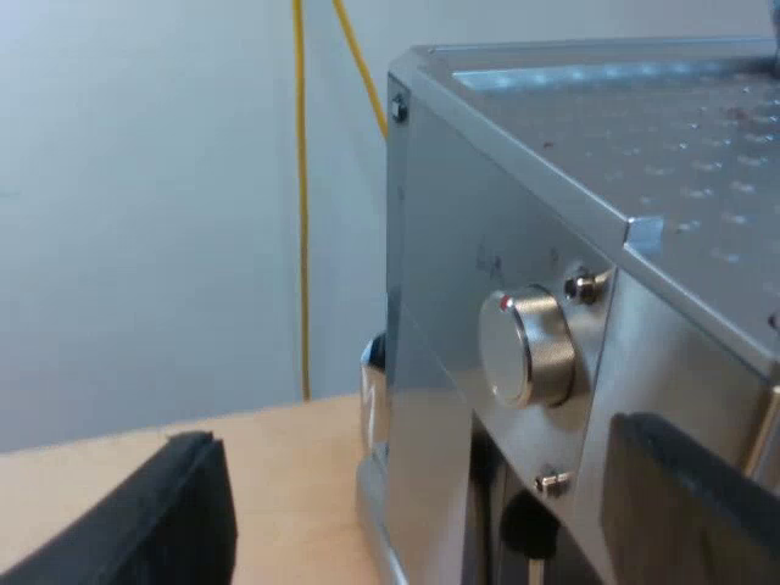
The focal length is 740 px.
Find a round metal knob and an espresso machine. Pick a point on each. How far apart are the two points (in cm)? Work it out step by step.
Round metal knob: pixel (528, 347), depth ≈ 21.9 cm
Espresso machine: pixel (427, 244), depth ≈ 33.4 cm
Offset in the image plane ≈ 4.9 cm
Depth offset = 33.4 - 21.9 = 11.5 cm
Distance = √(offset in the image plane² + depth offset²) = √(4.9² + 11.5²) = 12.5 cm
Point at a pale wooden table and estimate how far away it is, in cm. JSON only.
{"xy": [282, 463], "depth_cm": 58.1}
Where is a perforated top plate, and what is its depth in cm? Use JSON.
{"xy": [683, 159], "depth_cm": 23.6}
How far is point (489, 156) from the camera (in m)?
0.256
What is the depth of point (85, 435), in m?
1.101
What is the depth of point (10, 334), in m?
0.993
